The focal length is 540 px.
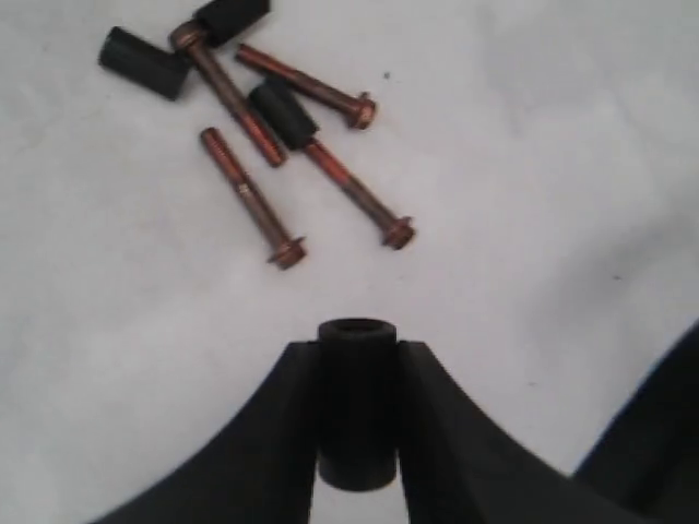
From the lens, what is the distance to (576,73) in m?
0.366

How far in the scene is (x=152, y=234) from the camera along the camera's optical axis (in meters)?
0.235

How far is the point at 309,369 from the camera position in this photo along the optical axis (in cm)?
10.1

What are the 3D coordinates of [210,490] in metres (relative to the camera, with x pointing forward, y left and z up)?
(0.065, 0.017, -0.030)

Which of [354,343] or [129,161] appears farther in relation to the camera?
[129,161]

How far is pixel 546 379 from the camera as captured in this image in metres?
0.321

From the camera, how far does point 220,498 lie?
63mm

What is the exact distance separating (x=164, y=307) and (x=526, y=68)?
26.3cm

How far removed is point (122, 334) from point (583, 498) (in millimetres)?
202

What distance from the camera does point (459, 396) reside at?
9.1 centimetres

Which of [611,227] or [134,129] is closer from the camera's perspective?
[134,129]

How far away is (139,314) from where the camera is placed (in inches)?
9.00

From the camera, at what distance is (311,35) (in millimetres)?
281

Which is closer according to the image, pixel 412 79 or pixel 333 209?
pixel 333 209

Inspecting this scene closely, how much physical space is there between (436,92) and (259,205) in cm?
13.2

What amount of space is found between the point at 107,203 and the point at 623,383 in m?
0.320

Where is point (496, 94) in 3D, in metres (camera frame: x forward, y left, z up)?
(0.333, -0.090, 0.089)
